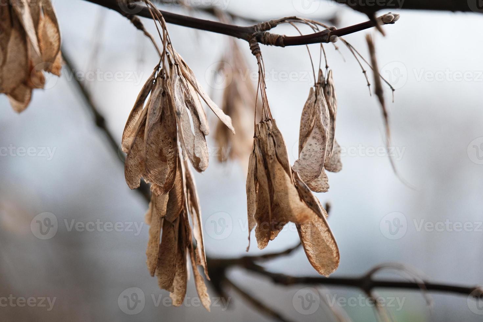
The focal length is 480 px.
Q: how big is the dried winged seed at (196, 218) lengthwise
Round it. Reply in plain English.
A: It's 4 centimeters long.
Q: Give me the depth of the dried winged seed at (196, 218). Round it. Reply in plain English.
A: Estimated at 15 centimeters.
